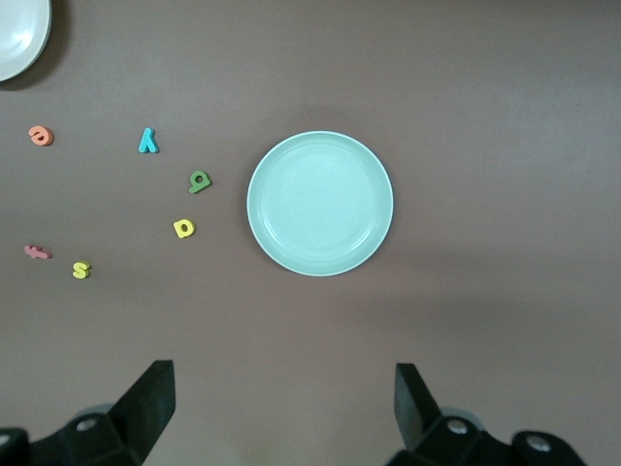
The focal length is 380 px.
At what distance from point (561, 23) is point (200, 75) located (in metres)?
0.482

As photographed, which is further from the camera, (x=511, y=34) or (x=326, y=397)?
(x=326, y=397)

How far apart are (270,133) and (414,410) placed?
0.453 metres

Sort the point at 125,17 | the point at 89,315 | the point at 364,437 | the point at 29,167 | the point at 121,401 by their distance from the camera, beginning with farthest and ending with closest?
1. the point at 364,437
2. the point at 89,315
3. the point at 29,167
4. the point at 125,17
5. the point at 121,401

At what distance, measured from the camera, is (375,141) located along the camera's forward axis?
51.9 cm

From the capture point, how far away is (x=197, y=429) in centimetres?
61.1

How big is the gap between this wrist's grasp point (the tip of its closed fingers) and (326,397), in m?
0.479

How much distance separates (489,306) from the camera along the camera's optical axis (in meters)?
0.566

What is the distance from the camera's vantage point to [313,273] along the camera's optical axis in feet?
1.756

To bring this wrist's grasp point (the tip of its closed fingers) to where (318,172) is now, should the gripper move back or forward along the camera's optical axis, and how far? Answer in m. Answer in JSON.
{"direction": "forward", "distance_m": 0.358}

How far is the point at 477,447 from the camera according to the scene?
0.319 feet

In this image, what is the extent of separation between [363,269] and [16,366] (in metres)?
0.568

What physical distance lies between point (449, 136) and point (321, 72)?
0.643 feet

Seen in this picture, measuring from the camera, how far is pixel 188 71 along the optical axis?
501 millimetres

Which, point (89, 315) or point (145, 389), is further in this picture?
point (89, 315)

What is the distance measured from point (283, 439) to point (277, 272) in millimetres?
287

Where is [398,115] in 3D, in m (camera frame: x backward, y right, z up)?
(-0.512, 0.117, 0.163)

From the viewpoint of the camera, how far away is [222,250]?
55.0 cm

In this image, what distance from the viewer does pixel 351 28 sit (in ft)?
1.609

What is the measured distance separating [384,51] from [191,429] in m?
0.645

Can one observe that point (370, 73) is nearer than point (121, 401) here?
No

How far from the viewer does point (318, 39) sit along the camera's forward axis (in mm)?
493

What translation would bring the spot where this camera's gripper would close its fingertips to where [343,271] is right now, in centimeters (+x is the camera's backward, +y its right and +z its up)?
(-37.0, 5.5, 0.8)

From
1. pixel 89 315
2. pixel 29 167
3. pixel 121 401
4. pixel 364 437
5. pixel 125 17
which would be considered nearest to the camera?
pixel 121 401

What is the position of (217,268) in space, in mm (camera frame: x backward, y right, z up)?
(-556, -141, -50)

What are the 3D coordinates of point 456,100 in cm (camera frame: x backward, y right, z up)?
(-50.8, 19.5, 18.2)

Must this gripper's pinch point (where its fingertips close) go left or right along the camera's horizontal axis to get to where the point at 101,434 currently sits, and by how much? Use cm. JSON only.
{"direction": "left", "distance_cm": 4.7}
